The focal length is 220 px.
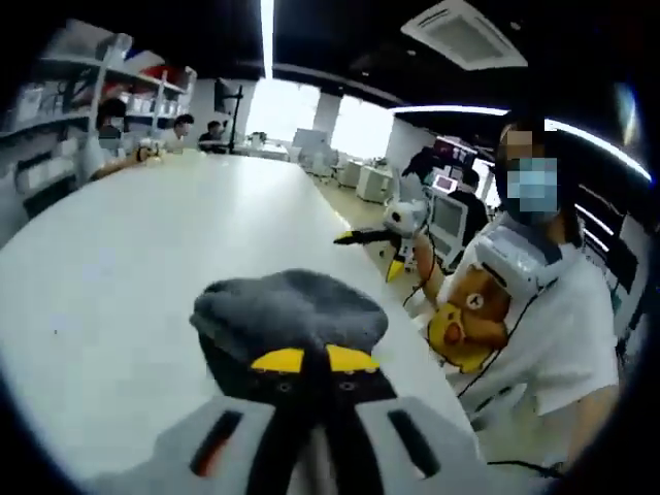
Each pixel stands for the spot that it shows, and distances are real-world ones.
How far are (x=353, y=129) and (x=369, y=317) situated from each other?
6590 millimetres

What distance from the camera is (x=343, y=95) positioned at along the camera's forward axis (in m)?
5.197

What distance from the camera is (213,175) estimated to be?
3.002 feet

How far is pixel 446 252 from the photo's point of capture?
1.577 metres

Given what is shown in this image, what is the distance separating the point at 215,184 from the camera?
0.801 m

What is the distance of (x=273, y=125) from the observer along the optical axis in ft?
16.916

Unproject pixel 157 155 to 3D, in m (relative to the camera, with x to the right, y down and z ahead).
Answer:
(-1.065, -0.584, 0.974)

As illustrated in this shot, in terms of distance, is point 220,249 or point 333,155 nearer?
point 220,249

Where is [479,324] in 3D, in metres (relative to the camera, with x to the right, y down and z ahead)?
(0.312, 0.156, 0.337)

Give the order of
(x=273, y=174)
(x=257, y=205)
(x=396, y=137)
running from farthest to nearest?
(x=396, y=137)
(x=273, y=174)
(x=257, y=205)

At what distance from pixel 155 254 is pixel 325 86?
6425 mm

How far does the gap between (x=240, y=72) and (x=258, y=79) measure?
1.858ft

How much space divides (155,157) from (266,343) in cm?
140.2

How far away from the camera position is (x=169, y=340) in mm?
201

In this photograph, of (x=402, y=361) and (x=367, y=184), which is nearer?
(x=402, y=361)

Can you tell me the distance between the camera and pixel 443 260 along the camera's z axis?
1.584 m

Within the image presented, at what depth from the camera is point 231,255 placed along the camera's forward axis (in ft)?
1.324
